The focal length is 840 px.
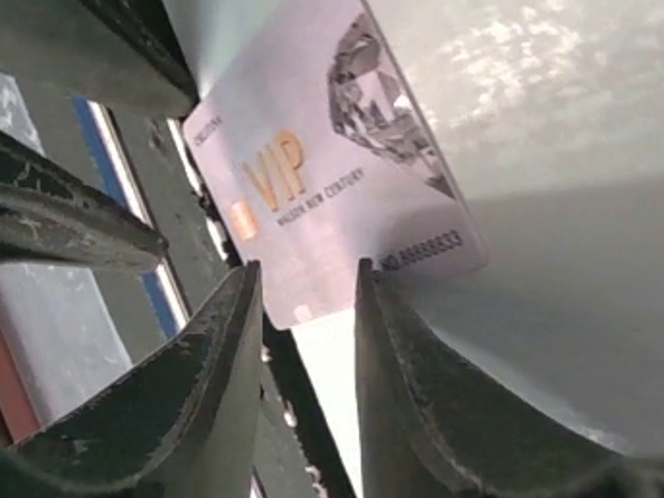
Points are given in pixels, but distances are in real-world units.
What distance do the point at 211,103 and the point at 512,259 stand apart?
8.8 cm

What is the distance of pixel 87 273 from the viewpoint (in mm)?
314

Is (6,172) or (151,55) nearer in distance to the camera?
(6,172)

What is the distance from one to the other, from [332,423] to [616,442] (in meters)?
0.087

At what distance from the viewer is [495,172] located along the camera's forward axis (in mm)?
116

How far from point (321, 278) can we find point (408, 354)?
0.233 feet

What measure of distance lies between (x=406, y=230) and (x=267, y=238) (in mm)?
53

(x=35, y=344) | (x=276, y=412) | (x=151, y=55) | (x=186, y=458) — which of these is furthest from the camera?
(x=35, y=344)

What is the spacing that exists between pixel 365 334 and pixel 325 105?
43 millimetres

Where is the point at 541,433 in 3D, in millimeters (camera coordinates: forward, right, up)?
(79, 19, -17)

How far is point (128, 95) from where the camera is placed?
0.185 metres

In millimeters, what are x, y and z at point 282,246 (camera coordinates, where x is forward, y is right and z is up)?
(180, -11, 1)

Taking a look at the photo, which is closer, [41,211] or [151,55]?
[41,211]

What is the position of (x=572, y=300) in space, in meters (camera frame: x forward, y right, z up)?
(0.113, 0.032, -0.007)

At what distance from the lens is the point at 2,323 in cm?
57.7

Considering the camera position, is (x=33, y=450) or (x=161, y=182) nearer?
(x=33, y=450)

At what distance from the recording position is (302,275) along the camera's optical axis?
17.8 centimetres

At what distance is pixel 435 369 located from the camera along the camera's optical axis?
0.097 m

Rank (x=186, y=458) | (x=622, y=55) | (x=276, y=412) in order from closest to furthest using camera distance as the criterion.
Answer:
1. (x=186, y=458)
2. (x=622, y=55)
3. (x=276, y=412)

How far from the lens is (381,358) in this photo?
10.4cm

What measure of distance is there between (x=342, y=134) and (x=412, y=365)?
0.057 meters

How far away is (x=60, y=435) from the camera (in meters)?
0.077

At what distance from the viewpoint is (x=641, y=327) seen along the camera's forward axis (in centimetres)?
10.5
